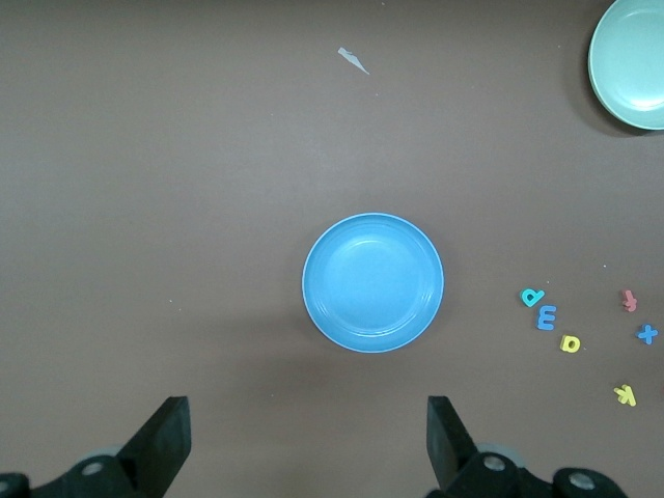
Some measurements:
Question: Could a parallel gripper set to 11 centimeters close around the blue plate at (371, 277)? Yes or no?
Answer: no

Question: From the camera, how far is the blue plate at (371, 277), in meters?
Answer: 0.579

